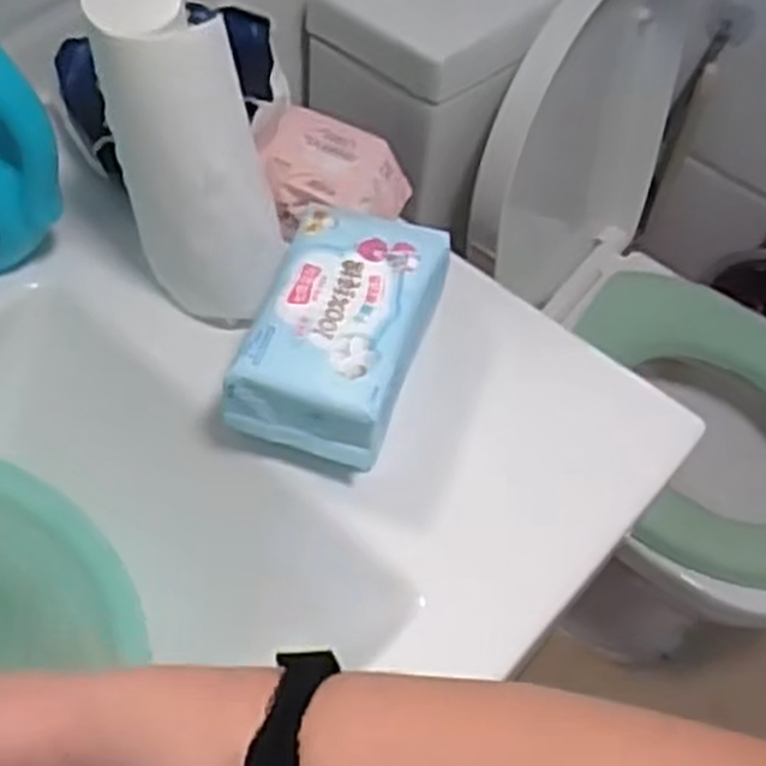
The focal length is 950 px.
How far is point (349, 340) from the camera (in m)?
0.508
